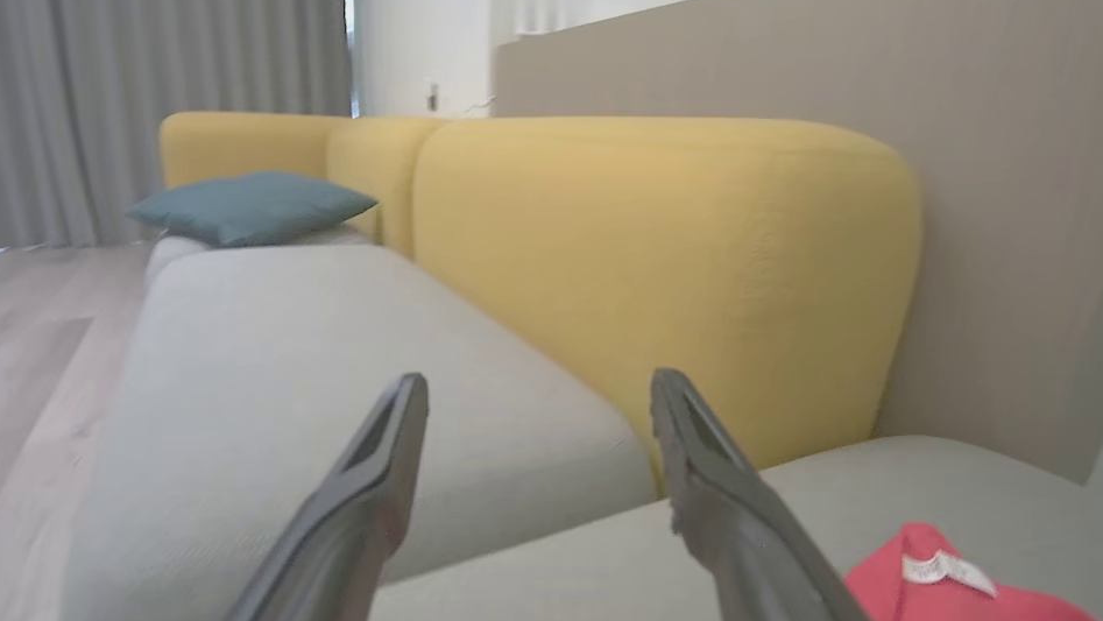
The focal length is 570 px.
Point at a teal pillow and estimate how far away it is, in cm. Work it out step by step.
Position in the image: (262, 207)
Endpoints: (155, 227), (359, 193)
Span in the image = sqrt((359 - 155)^2 + (227 - 193)^2) = 207 px
Physical span ≈ 52.4 cm
Depth = focal length * physical span / span in the image = 570 * 52.4 / 207 = 144.3 cm
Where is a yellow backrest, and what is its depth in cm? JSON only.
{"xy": [692, 246], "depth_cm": 61.1}
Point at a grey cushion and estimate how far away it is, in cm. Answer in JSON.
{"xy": [283, 330], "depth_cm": 80.5}
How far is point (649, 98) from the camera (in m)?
1.12
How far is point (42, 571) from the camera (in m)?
0.82
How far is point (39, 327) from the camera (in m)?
1.75
